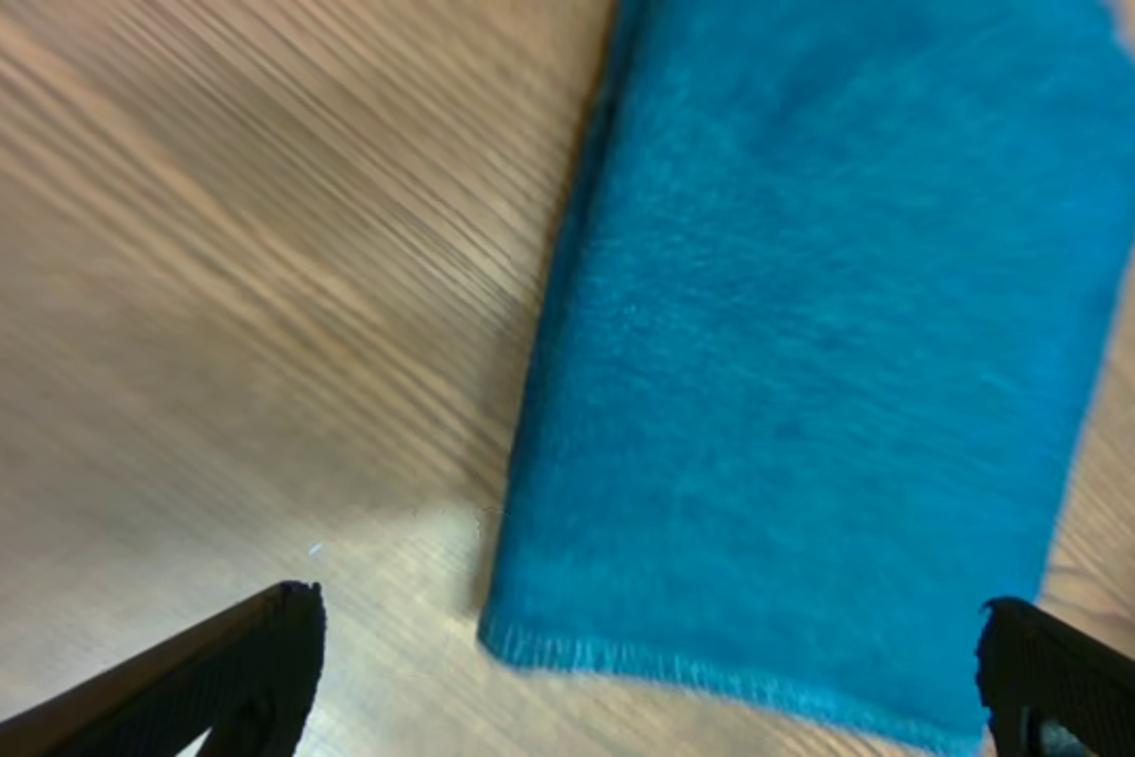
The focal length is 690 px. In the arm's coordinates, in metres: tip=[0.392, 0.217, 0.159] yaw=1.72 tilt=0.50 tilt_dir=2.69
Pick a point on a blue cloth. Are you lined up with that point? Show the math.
Blue cloth: at (871, 165)
Going straight down, the gripper lands at: (524, 465)
Offset right in the picture ≈ 0.115 m
Offset up in the picture ≈ 0.101 m
Picture right, in the arm's axes = (cos(yaw), sin(yaw)) = (cos(1.72), sin(1.72)) = (-0.149, 0.989)
Picture up, in the arm's axes = (-sin(yaw), cos(yaw)) = (-0.989, -0.149)
Move = offset right × picture right + offset up × picture up = 0.115 × (-0.149, 0.989) + 0.101 × (-0.989, -0.149) = (-0.117, 0.099) m
Goal = tip + move = (0.392, 0.217) + (-0.117, 0.099) = (0.275, 0.316) m
Distance to move = √((-0.117)² + 0.099²) = 0.153 m
Lined up (within 0.02 m)? 0.153 ≥ 0.02, so no
